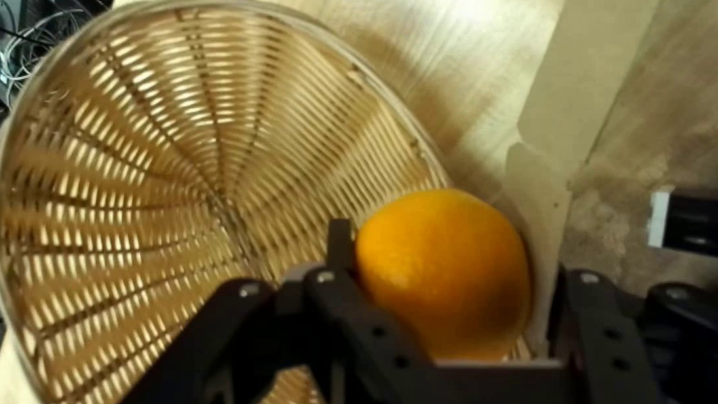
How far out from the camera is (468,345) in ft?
0.419

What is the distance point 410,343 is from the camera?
0.092 meters

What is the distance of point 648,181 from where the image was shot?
0.168 metres

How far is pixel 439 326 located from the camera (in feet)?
0.411

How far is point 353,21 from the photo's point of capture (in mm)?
208

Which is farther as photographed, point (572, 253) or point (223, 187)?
point (223, 187)

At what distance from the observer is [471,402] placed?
0.085 meters

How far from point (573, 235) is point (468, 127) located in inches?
2.24

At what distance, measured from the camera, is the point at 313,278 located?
0.400ft

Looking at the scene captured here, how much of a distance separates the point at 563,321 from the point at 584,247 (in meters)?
0.075

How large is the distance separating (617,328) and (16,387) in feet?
1.775

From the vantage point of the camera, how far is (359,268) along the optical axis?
0.136 m

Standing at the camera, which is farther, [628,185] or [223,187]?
[223,187]

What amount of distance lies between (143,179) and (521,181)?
169 millimetres

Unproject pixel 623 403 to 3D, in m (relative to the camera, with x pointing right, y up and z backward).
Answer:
(0.041, -0.031, -0.076)

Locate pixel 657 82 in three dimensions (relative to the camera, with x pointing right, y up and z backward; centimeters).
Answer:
(9.7, 3.9, -16.0)

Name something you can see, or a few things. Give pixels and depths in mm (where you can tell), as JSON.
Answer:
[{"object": "dish", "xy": [160, 197]}, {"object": "small orange", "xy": [443, 271], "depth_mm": 126}]

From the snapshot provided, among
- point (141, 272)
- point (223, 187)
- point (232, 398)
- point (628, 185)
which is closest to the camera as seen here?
point (232, 398)
